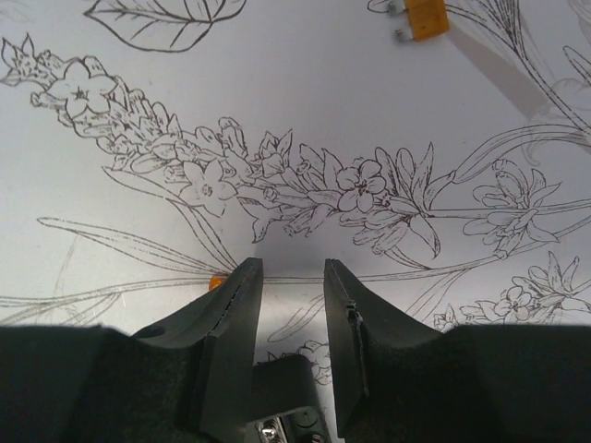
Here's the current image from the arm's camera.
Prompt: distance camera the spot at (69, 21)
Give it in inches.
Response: 4.7

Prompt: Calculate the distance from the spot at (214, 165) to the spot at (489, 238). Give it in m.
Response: 0.125

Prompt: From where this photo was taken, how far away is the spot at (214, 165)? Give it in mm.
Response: 140

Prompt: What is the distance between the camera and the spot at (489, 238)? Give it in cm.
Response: 16.4

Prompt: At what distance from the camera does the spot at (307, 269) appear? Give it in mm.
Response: 157

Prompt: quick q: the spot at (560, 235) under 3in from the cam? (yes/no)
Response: no

